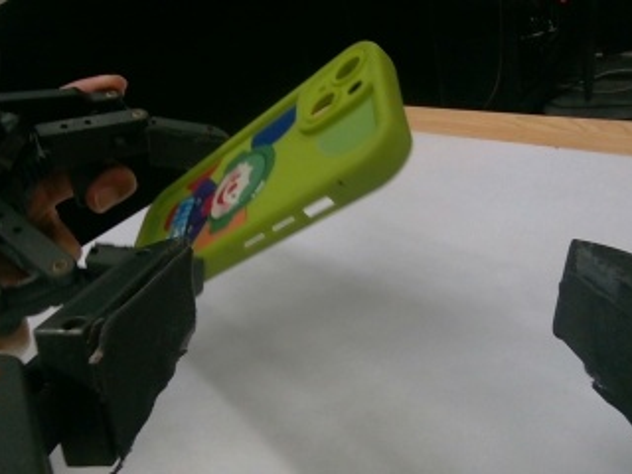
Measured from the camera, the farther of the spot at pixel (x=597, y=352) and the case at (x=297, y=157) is the case at (x=297, y=157).
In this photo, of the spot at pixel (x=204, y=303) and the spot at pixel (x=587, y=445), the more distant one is the spot at pixel (x=204, y=303).
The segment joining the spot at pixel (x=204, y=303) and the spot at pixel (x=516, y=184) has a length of 28.1 cm.
